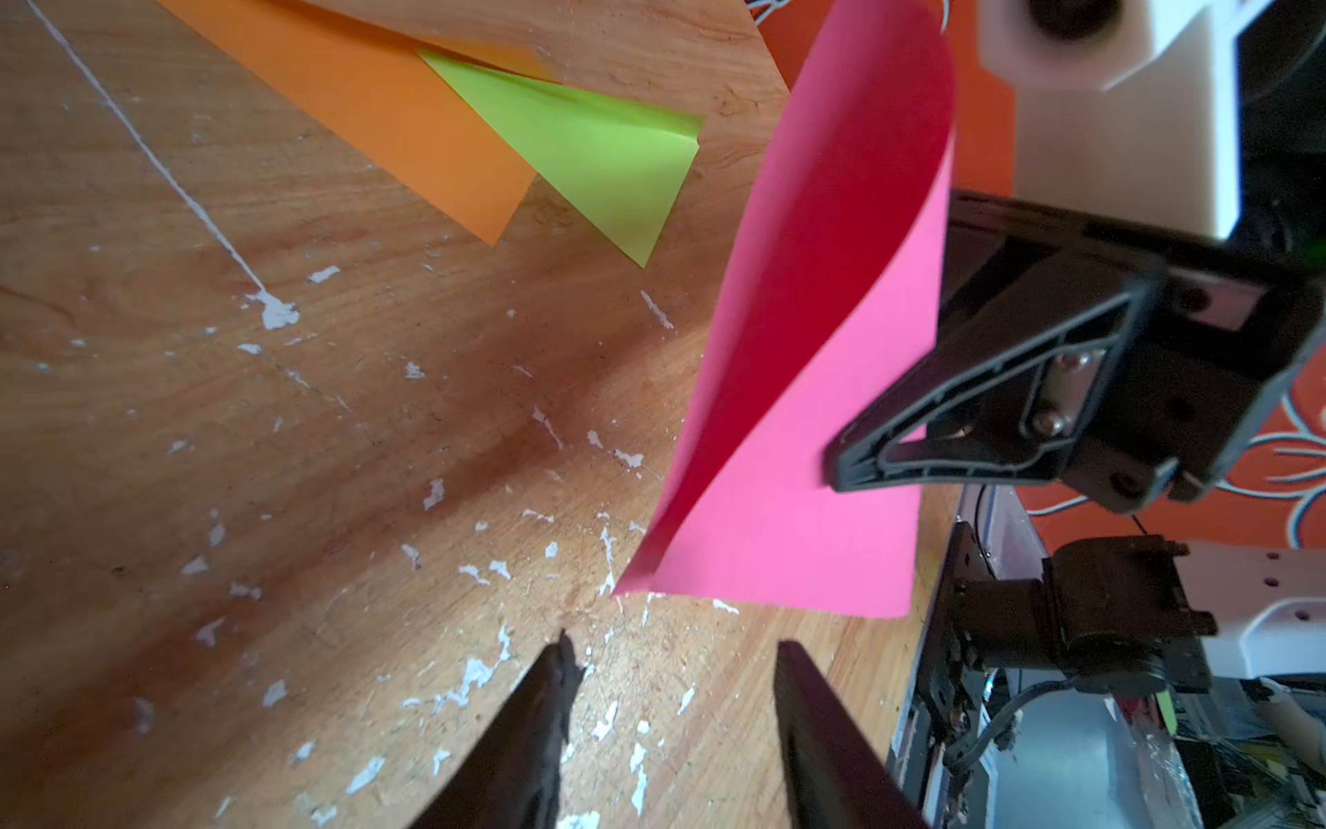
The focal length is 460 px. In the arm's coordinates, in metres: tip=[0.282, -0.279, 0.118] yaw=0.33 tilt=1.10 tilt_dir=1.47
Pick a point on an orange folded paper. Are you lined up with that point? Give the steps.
Orange folded paper: pixel (374, 94)
Going straight down, the gripper lands at: (487, 661)
Gap right in the image ≈ -0.089 m
Gap up in the image ≈ 0.210 m
Image right, in the arm's axes = (cos(yaw), sin(yaw)) = (cos(0.33), sin(0.33)) = (0.946, 0.324)
Image up, in the arm's axes = (-sin(yaw), cos(yaw)) = (-0.324, 0.946)
Move = gap right × image right + gap up × image up = -0.089 × (0.946, 0.324) + 0.210 × (-0.324, 0.946) = (-0.152, 0.170) m
Goal = tip + move = (0.282, -0.279) + (-0.152, 0.170) = (0.130, -0.109) m
Distance to move = √((-0.152)² + 0.170²) = 0.228 m
Lined up (within 0.02 m)? 0.228 ≥ 0.02, so no
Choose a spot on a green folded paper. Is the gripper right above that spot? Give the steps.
Green folded paper: pixel (602, 157)
Going straight down, the gripper lands at: (487, 661)
Gap right in the image ≈ 0.025 m
Gap up in the image ≈ 0.263 m
Image right, in the arm's axes = (cos(yaw), sin(yaw)) = (cos(0.33), sin(0.33)) = (0.946, 0.324)
Image up, in the arm's axes = (-sin(yaw), cos(yaw)) = (-0.324, 0.946)
Move = gap right × image right + gap up × image up = 0.025 × (0.946, 0.324) + 0.263 × (-0.324, 0.946) = (-0.062, 0.257) m
Goal = tip + move = (0.282, -0.279) + (-0.062, 0.257) = (0.220, -0.022) m
Distance to move = √((-0.062)² + 0.257²) = 0.264 m
Lined up (within 0.02 m)? 0.264 ≥ 0.02, so no
